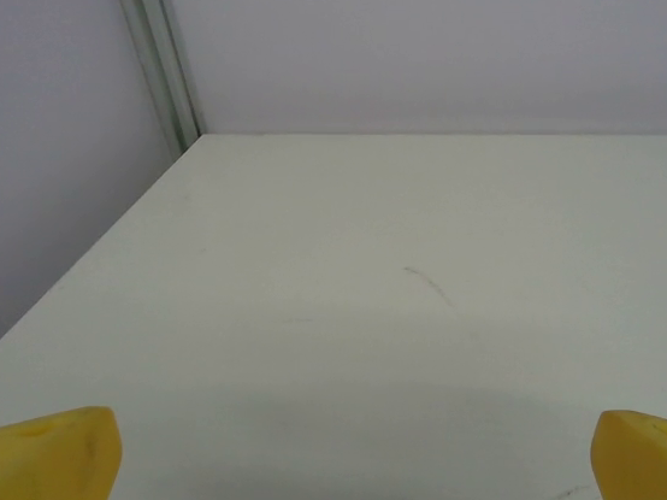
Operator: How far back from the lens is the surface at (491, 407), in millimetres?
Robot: 208
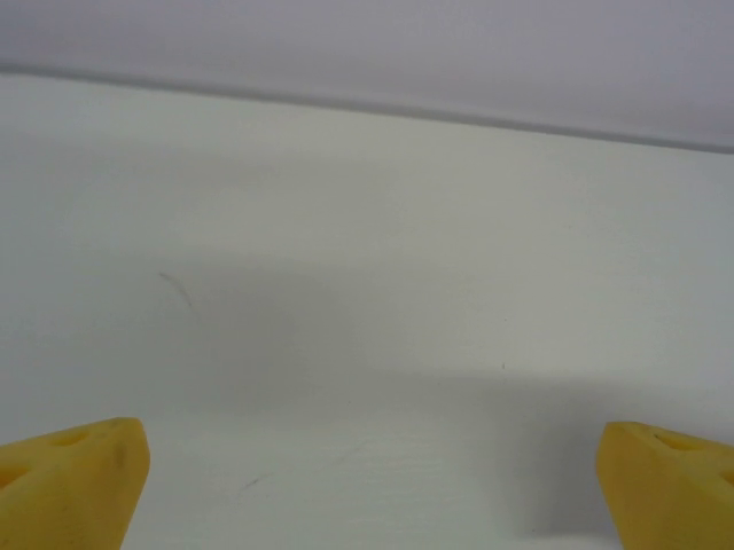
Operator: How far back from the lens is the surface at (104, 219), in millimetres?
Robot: 315
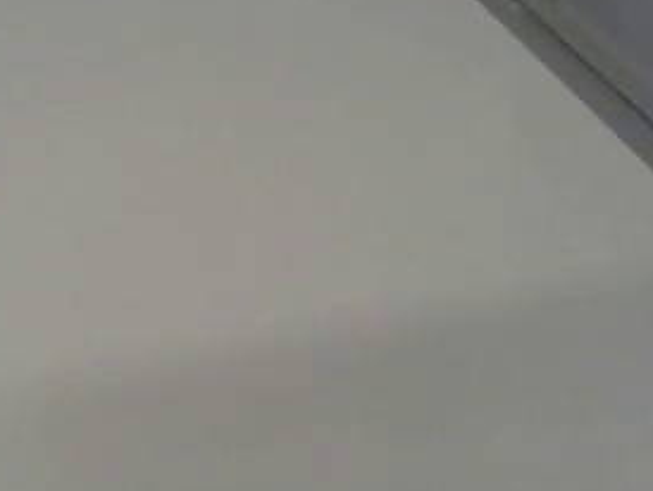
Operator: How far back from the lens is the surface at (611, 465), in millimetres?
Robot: 208
